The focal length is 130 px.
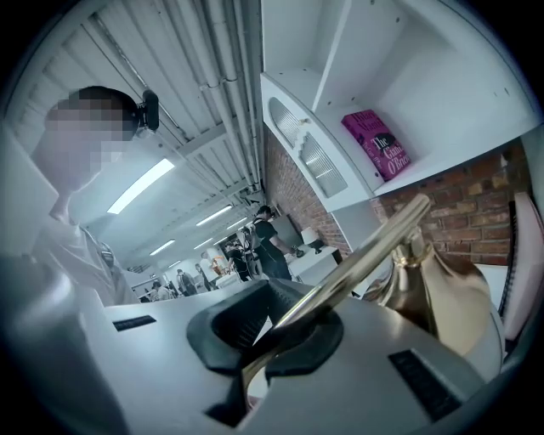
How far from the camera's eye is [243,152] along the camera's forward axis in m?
2.00

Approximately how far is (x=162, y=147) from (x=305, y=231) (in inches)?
89.02

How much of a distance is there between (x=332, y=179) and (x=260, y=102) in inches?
55.60

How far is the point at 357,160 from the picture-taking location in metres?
0.33

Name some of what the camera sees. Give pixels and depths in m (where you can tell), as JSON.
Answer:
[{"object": "thin brass stem", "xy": [365, 254]}, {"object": "pink book", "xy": [377, 144], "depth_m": 0.303}]

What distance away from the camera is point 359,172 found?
1.064 ft

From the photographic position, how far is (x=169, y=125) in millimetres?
1131

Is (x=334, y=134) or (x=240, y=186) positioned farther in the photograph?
(x=240, y=186)

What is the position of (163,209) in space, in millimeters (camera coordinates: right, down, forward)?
(-2537, -171, 2586)

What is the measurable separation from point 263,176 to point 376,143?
3.06m

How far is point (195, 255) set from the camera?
3482mm

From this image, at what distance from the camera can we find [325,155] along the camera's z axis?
1.374 ft

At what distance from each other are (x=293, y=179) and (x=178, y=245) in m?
3.85

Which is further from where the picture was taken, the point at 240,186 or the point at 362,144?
the point at 240,186

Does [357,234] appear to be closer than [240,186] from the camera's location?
Yes

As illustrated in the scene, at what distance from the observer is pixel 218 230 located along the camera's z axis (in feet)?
11.93

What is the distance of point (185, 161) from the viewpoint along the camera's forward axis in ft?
5.04

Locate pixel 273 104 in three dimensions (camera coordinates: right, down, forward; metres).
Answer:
(0.022, -0.543, 0.508)
